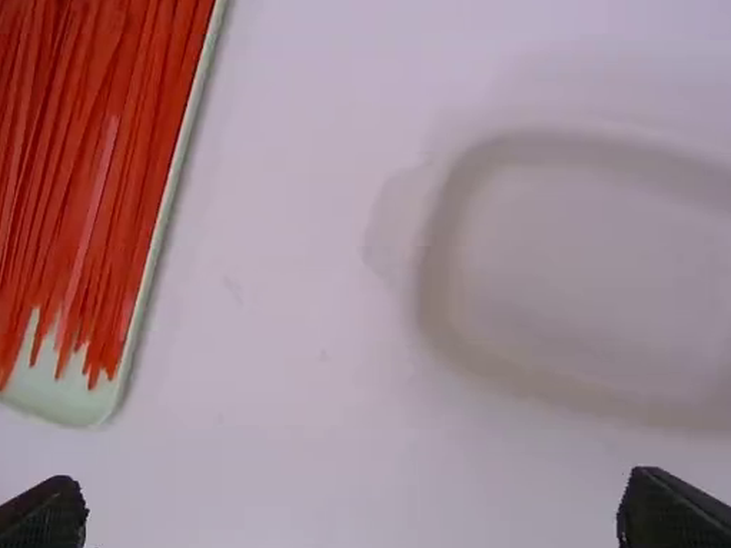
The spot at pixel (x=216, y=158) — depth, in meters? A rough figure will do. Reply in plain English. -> The spot at pixel (x=216, y=158) is at a depth of 0.36 meters.
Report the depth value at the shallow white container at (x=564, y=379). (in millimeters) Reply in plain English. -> The camera sees the shallow white container at (x=564, y=379) at a depth of 307 millimeters.
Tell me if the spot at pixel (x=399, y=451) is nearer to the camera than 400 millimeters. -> yes
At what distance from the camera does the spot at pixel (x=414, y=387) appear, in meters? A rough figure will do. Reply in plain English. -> The z-distance from the camera to the spot at pixel (x=414, y=387) is 0.33 meters.
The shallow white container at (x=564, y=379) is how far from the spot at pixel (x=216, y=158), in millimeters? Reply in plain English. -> A straight line from the spot at pixel (x=216, y=158) to the shallow white container at (x=564, y=379) would be 247 millimeters long.
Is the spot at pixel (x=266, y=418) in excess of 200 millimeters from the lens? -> yes
